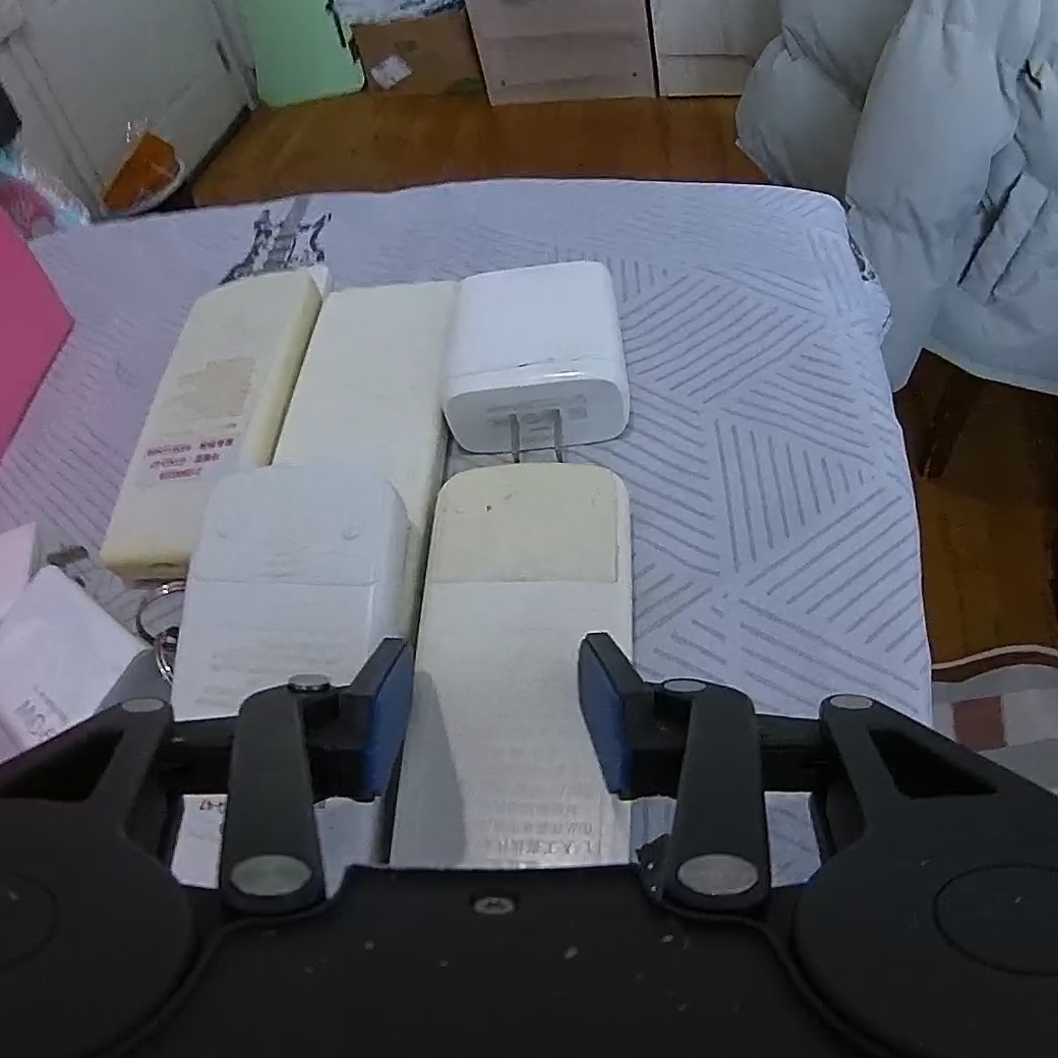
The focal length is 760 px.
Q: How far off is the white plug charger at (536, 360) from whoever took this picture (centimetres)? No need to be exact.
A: 22
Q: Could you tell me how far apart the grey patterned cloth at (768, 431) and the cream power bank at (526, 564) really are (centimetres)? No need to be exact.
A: 9
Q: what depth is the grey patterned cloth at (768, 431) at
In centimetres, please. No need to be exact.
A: 22
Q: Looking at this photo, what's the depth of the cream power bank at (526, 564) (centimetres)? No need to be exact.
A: 19
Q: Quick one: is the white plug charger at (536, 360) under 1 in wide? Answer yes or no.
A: No
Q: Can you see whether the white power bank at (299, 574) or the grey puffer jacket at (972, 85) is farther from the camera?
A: grey puffer jacket
